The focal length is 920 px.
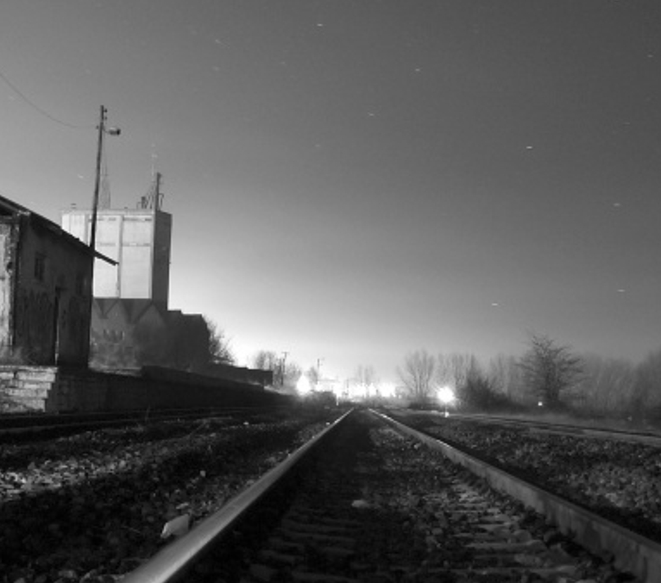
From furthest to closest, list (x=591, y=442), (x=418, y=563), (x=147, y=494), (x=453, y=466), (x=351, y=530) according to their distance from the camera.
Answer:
(x=591, y=442)
(x=453, y=466)
(x=147, y=494)
(x=351, y=530)
(x=418, y=563)

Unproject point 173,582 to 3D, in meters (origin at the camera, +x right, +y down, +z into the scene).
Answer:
(-0.62, 1.16, 3.58)

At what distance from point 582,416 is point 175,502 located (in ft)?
173

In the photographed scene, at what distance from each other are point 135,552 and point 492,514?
346 cm

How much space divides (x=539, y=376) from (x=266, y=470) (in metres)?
61.8

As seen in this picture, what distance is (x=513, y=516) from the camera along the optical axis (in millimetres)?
7067

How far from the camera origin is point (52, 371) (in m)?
22.0

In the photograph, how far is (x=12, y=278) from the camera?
2437 centimetres

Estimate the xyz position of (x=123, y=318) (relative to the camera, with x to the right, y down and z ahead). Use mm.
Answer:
(-16016, 2090, 70149)

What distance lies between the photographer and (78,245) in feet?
98.9

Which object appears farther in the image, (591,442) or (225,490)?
(591,442)

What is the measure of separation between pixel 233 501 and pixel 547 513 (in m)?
2.34

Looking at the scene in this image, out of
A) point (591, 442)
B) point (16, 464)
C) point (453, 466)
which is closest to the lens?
point (16, 464)

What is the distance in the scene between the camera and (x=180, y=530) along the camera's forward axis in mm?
5437

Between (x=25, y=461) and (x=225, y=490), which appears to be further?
(x=25, y=461)

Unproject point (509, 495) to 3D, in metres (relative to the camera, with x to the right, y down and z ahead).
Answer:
(1.64, 1.88, 8.43)

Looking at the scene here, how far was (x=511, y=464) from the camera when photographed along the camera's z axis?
13.6 m

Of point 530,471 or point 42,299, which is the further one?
point 42,299

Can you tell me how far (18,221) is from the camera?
2475 centimetres

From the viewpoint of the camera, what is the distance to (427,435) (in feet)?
66.3

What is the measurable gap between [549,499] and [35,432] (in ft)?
30.1

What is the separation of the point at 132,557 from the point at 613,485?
23.1 feet

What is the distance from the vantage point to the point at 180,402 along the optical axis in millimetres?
35662
